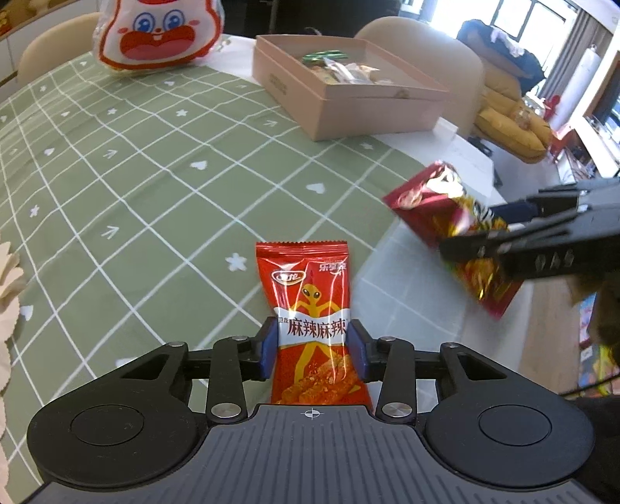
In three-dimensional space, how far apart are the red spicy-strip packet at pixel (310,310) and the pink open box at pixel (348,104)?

21.5 centimeters

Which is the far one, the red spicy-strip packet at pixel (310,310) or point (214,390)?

The red spicy-strip packet at pixel (310,310)

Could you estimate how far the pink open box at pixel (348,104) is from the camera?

26.4 centimeters

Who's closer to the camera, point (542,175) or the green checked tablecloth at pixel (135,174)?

The green checked tablecloth at pixel (135,174)

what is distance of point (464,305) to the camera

20.6 centimeters

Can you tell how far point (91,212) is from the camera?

19.2 centimeters

